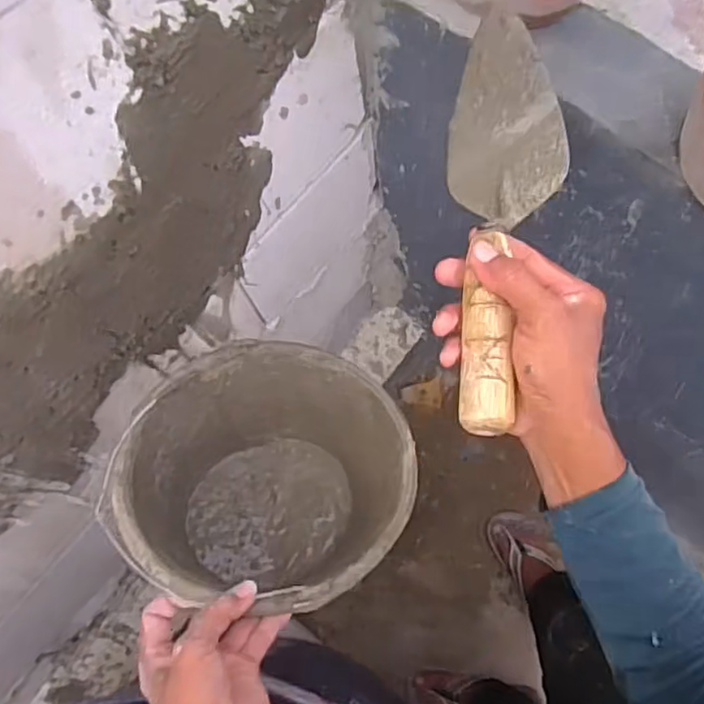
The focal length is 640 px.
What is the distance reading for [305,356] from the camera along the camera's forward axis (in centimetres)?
66.1

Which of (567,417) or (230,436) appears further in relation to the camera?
(230,436)

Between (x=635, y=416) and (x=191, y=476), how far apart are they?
0.681m

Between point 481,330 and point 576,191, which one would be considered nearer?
point 481,330

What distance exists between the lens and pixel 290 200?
0.780m

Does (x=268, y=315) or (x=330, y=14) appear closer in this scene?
(x=330, y=14)

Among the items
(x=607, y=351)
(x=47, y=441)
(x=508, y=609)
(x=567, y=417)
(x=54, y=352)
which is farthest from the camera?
(x=508, y=609)

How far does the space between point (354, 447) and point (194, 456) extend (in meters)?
0.161

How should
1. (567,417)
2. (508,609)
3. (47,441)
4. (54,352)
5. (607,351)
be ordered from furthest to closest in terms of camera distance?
1. (508,609)
2. (607,351)
3. (47,441)
4. (54,352)
5. (567,417)

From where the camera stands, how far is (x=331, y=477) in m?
0.699

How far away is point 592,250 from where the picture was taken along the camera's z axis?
2.413 feet

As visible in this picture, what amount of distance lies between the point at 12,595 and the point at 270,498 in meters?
0.380

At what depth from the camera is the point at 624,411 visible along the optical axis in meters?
0.976

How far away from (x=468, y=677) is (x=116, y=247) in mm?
1132

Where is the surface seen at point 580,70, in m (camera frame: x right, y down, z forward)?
(0.227, -0.278, 0.591)

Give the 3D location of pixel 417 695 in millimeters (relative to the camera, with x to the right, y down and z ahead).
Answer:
(141, 690, 1306)

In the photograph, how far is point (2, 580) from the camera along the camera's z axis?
0.803 m

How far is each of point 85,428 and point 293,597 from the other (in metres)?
0.341

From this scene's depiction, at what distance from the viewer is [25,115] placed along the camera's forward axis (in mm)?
447

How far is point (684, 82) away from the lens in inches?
22.18

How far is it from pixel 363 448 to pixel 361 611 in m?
0.823

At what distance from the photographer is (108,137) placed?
1.669ft

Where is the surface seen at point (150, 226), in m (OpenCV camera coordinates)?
(-0.182, -0.118, 0.610)
